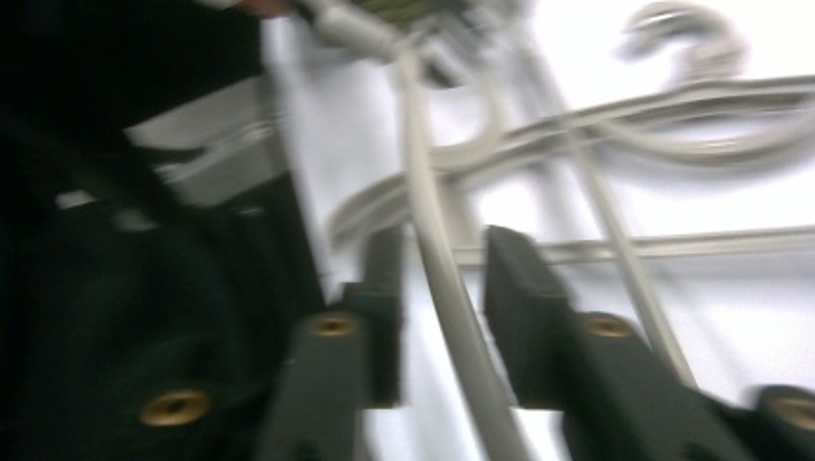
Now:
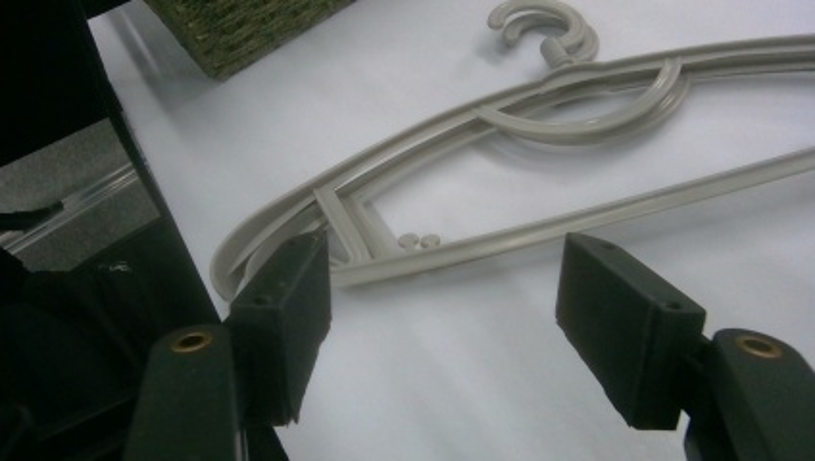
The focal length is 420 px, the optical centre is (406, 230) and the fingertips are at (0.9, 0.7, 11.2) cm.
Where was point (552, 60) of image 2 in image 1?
[690, 71]
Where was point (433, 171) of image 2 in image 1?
[536, 171]
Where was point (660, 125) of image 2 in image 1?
[796, 157]
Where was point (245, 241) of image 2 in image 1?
[354, 210]
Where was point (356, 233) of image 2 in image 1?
[450, 219]
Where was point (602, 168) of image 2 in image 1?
[721, 194]
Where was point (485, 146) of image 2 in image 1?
[597, 154]
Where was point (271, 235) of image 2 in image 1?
[377, 209]
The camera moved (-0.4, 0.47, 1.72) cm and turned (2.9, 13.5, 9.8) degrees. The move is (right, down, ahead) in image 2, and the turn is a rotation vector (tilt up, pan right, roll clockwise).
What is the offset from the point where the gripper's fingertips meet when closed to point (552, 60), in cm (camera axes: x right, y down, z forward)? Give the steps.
Same point in image 1: (690, 71)
Lens distortion: small
Without the rotation = (690, 71) rotated by (-2.9, -13.5, -9.8) degrees = (536, 78)
Shift in y = 78 - 60 = 18 px
Pixels from centre = 78 - 230 = -152 px
Depth = (focal length × move down - pixels from centre × move ahead) / shift = (420 × 0.47 - (-152) × 1.72) / 18 = (197.4 - (-261.44)) / 18 = 458.84 / 18 = 25.5 cm
Right of the camera = (x - centre x) × depth / focal length = (552 - 406) × 25.5 / 420 = 8.9 cm
Down from the camera = (y - centre y) × depth / focal length = (60 - 230) × 25.5 / 420 = -10.3 cm
Offset = (right, down, depth) - fingertips = (8.9, -10.3, 25.5) - (0.9, 0.7, 11.2) = (8.0, -11.0, 14.3) cm
Is that point where the fingertips would close? no
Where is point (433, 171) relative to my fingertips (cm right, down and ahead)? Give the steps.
Same point in image 1: (536, 171)
Lens distortion: small
Without the rotation = (536, 171) rotated by (-2.9, -13.5, -9.8) degrees = (424, 182)
Shift in y = 182 - 171 = 11 px
Pixels from centre = 182 - 230 = -48 px
Depth = (focal length × move down - pixels from centre × move ahead) / shift = (420 × 0.47 - (-48) × 1.72) / 11 = (197.4 - (-82.56)) / 11 = 279.96 / 11 = 25.5 cm
Right of the camera = (x - centre x) × depth / focal length = (433 - 406) × 25.5 / 420 = 1.6 cm
Down from the camera = (y - centre y) × depth / focal length = (171 - 230) × 25.5 / 420 = -3.6 cm
Offset = (right, down, depth) - fingertips = (1.6, -3.6, 25.5) - (0.9, 0.7, 11.2) = (0.7, -4.3, 14.3) cm
Is that point where the fingertips would close? no
